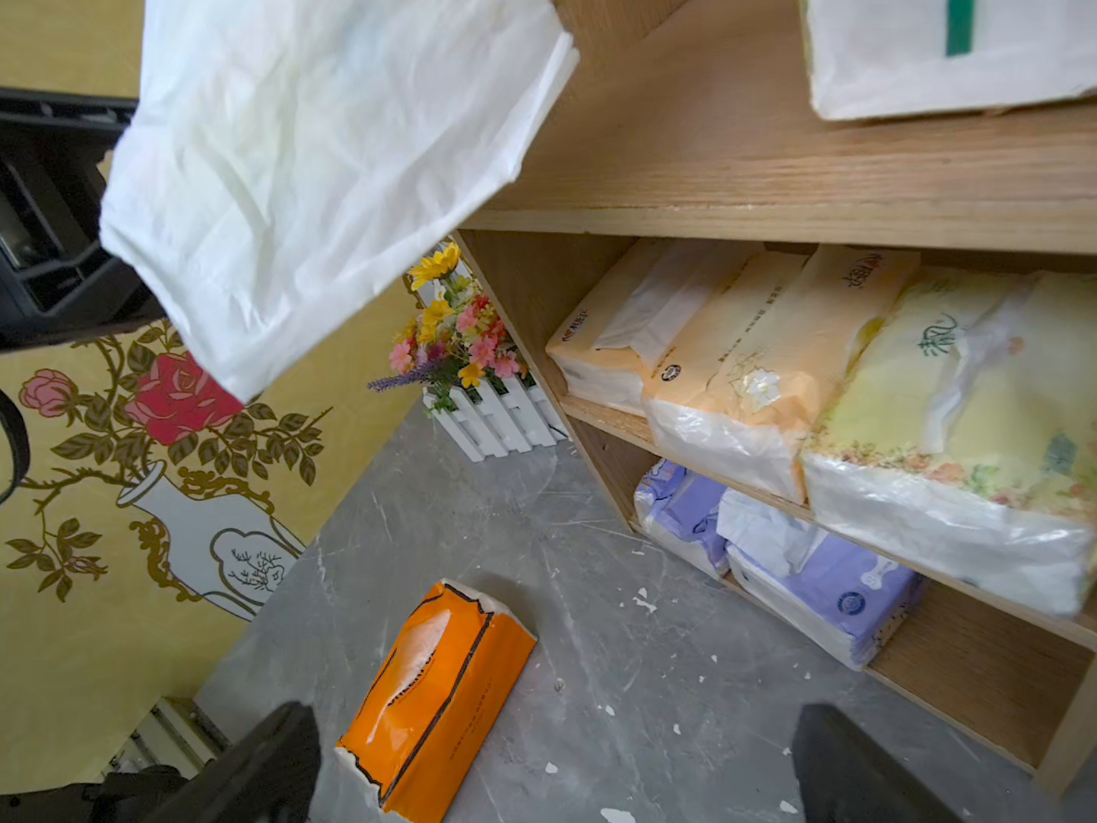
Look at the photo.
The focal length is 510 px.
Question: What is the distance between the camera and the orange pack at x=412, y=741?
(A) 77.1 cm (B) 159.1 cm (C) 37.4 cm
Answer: (C)

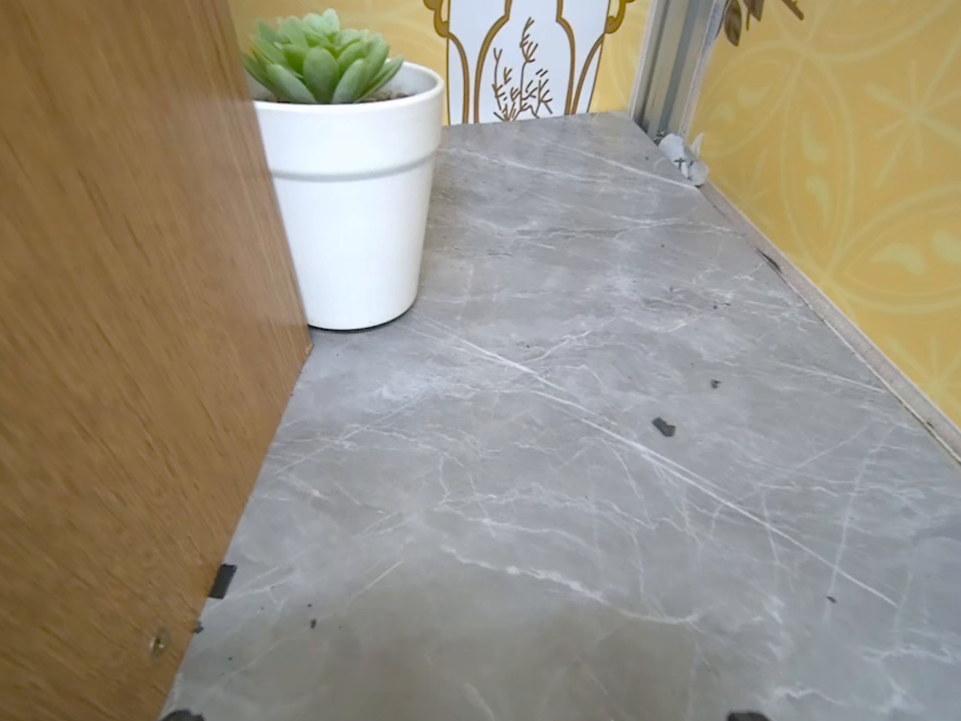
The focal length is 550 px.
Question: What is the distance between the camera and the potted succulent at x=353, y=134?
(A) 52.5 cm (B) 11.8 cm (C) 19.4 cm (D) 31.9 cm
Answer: (C)

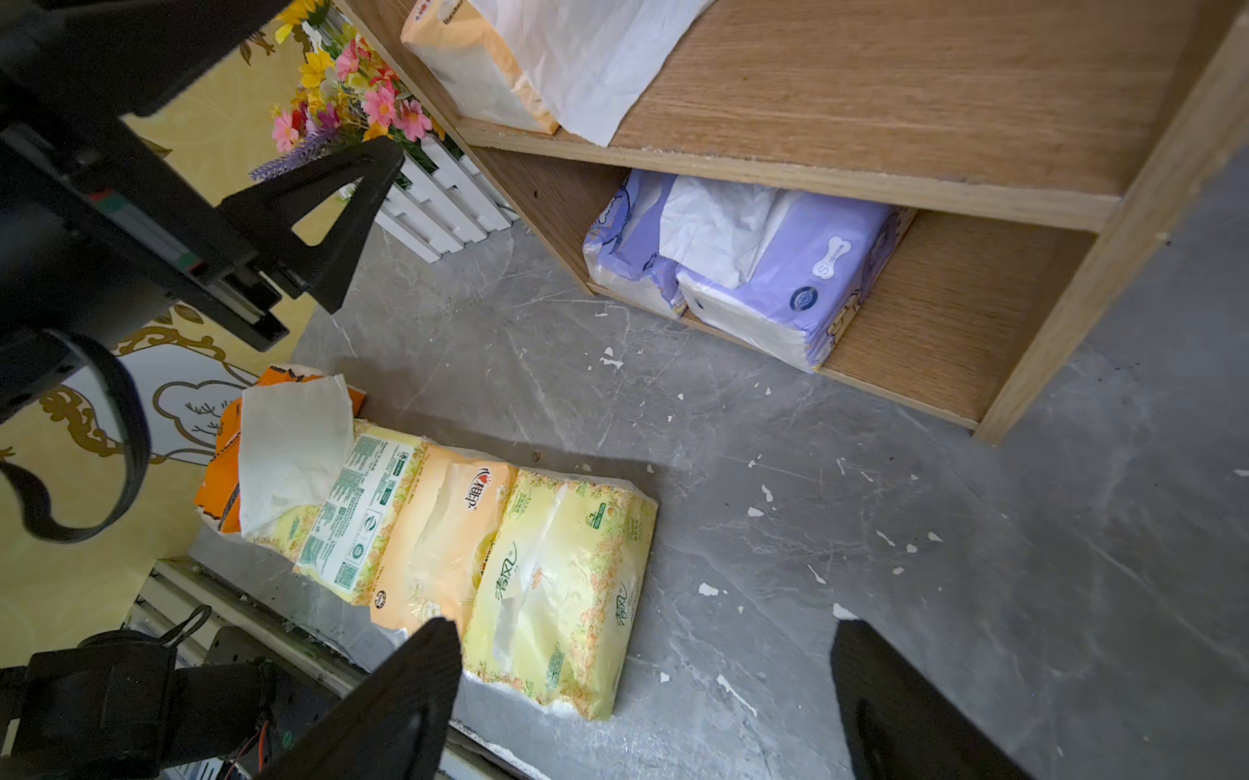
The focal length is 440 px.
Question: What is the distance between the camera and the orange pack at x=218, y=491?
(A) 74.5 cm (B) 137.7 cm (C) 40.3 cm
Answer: (C)

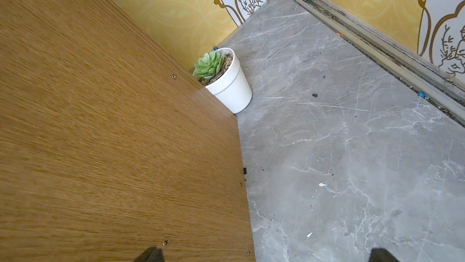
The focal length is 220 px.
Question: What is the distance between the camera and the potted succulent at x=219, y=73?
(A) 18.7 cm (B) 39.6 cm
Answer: (B)

